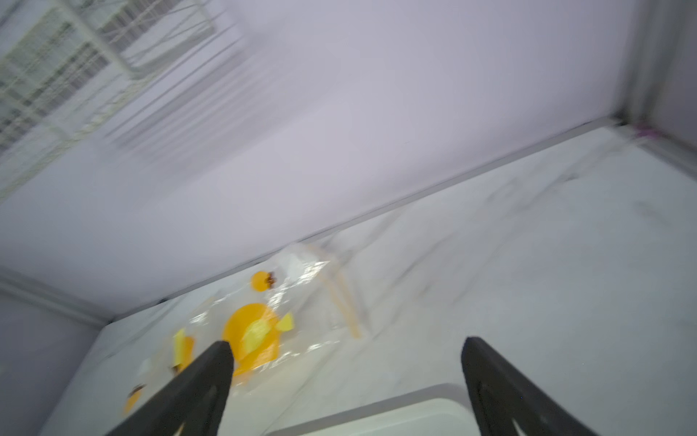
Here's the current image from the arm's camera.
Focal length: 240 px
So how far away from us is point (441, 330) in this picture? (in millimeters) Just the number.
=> 275
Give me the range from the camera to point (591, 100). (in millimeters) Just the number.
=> 351
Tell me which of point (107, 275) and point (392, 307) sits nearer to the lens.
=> point (392, 307)
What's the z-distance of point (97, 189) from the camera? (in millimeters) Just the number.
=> 413
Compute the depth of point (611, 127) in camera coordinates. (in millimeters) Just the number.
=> 342
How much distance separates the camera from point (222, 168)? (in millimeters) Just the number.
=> 397
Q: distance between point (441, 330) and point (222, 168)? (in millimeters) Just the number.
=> 381
